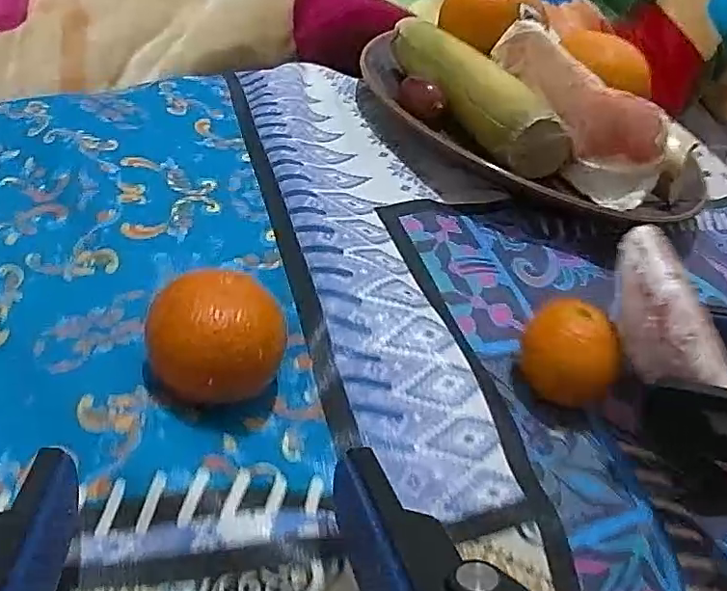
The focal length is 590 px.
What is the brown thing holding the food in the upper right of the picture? A plate
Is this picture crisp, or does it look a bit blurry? A bit blurry
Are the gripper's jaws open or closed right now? The gripper is open, with its two jaws spread apart.
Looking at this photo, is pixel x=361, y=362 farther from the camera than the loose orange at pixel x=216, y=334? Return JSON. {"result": true}
